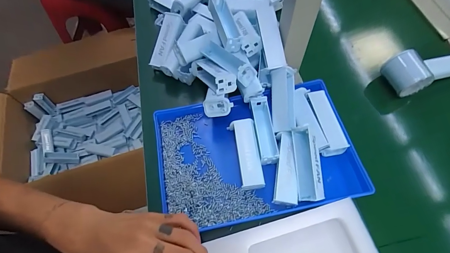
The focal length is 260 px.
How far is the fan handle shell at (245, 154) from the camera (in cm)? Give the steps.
Opposite edges: (239, 119), (252, 189)
Physical size ≈ 10.4 cm
Size in the image = √((252 - 239)² + (189 - 119)²) = 71 px
Distance = focal length · physical size / size in the image = 260 · 10.4 / 71 = 38.1 cm
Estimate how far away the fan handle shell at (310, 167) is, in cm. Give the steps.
Opposite edges: (304, 124), (312, 201)
Physical size ≈ 10.4 cm
Size in the image = √((312 - 304)² + (201 - 124)²) = 77 px
Distance = focal length · physical size / size in the image = 260 · 10.4 / 77 = 35.1 cm
